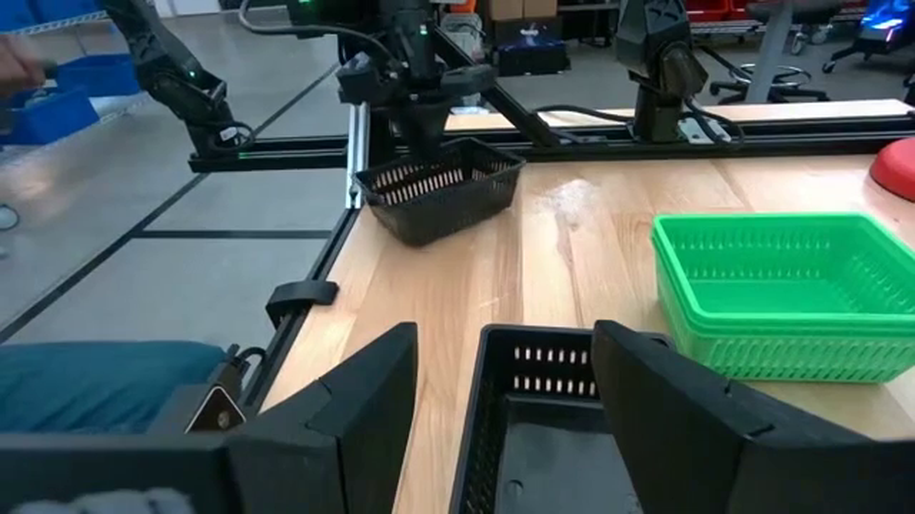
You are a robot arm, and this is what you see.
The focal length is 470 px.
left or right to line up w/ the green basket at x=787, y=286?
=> right
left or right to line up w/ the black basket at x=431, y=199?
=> left
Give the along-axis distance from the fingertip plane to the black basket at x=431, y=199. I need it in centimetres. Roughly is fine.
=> around 33 centimetres
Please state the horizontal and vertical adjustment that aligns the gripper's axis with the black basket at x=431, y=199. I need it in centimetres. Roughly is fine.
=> left by 4 centimetres and down by 4 centimetres
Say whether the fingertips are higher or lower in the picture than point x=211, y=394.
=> higher
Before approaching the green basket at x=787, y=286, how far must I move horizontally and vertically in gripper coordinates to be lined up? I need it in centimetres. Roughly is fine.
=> right by 25 centimetres and down by 9 centimetres
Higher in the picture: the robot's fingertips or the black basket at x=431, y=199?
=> the black basket at x=431, y=199
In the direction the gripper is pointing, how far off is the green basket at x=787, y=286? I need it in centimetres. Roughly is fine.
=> around 24 centimetres
